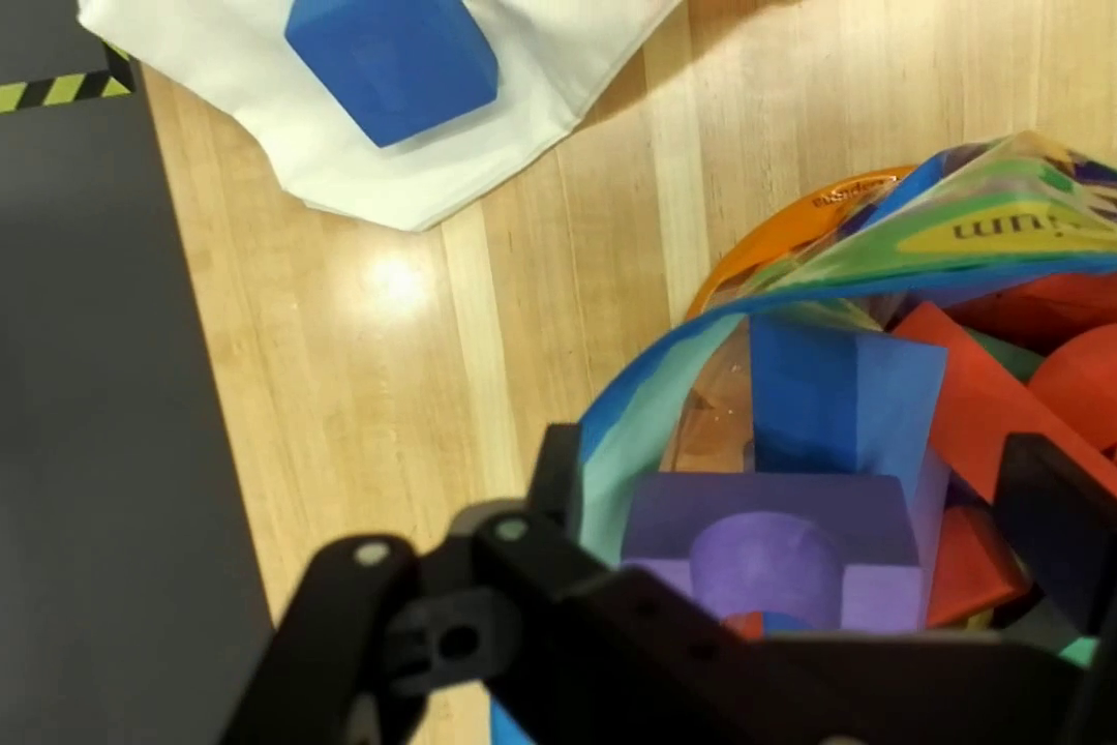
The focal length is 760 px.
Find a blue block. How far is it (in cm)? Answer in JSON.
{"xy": [398, 55], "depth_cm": 37.8}
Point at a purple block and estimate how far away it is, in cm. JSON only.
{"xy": [789, 544], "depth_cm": 21.0}
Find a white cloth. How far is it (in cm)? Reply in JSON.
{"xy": [210, 42], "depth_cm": 40.2}
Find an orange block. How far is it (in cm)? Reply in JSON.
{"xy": [987, 410], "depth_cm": 26.5}
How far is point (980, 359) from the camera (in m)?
0.27
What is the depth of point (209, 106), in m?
0.46
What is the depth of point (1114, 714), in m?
0.07
